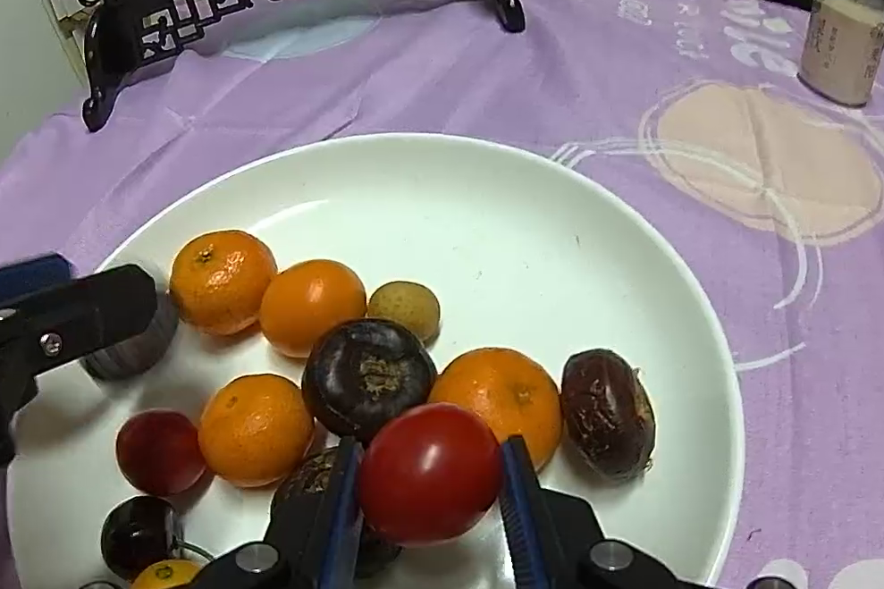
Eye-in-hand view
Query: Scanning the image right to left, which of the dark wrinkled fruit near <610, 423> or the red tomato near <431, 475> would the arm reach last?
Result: the red tomato
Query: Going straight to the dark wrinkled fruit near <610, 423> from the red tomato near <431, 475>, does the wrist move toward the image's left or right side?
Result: right
